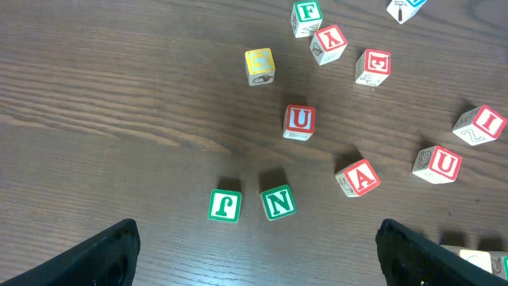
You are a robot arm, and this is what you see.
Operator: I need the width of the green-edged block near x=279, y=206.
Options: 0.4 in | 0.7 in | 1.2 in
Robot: 1.2 in
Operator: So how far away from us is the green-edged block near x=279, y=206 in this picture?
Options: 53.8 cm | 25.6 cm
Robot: 25.6 cm
